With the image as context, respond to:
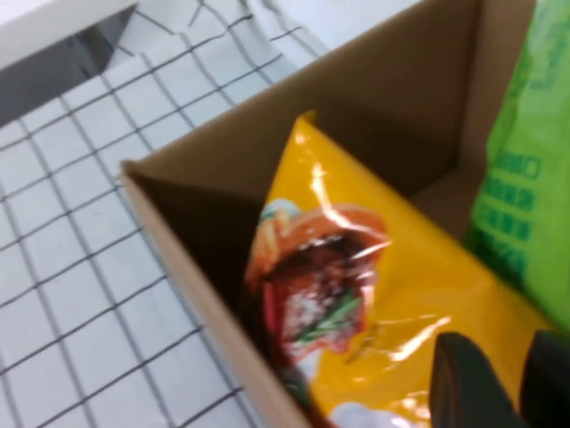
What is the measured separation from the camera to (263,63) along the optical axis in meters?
0.49

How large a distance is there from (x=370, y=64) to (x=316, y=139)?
11.4 centimetres

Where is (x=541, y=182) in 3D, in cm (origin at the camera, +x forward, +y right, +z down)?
(16.4, 7.7, -1.3)

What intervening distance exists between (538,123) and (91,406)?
28.6 cm

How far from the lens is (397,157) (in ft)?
1.12

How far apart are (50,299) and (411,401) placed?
0.29 m

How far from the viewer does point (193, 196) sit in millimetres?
259

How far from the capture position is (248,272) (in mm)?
204

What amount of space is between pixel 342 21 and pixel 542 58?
10.83 inches

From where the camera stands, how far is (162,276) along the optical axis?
37.3cm

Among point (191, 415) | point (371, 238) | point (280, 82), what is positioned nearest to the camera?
point (371, 238)

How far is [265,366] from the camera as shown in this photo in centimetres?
16.7

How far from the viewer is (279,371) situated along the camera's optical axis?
183 millimetres

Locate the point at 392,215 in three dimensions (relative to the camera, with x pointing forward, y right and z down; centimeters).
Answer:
(16.5, 3.3, -0.3)

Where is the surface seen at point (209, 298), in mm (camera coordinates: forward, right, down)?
(186, -25, 25)

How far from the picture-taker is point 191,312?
353 mm

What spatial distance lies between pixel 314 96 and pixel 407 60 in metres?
0.06

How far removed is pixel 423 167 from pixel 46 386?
0.917ft

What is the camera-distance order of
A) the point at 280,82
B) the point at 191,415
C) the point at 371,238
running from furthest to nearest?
the point at 191,415
the point at 280,82
the point at 371,238

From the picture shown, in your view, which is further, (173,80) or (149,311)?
(173,80)

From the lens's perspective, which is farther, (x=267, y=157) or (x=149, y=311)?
(x=149, y=311)

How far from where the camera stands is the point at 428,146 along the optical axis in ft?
1.17
